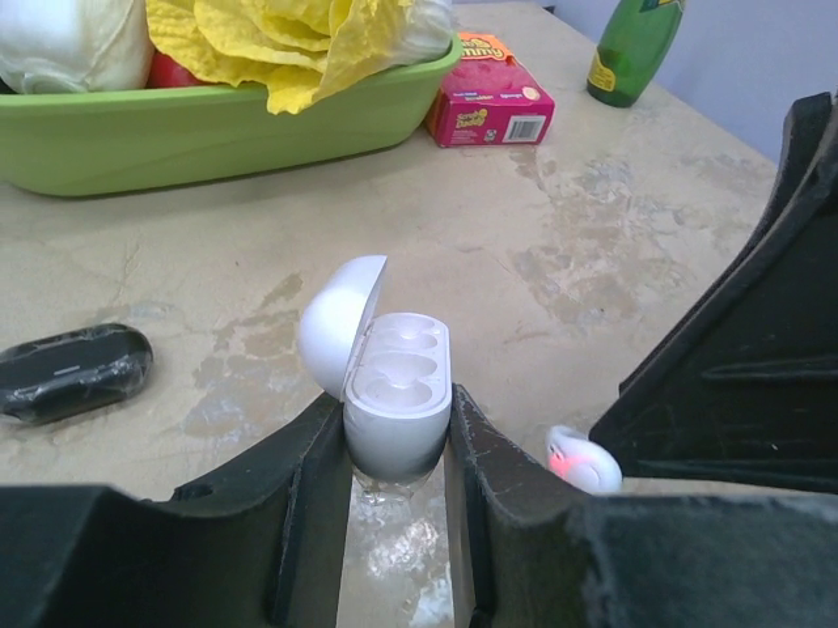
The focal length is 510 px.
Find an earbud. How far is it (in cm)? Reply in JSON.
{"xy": [578, 458], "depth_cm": 12.0}
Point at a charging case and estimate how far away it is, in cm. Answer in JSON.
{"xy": [385, 365], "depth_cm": 12.2}
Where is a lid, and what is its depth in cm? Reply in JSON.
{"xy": [338, 314], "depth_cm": 10.8}
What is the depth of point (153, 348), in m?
0.267
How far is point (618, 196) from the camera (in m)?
0.443
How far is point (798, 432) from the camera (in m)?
0.107
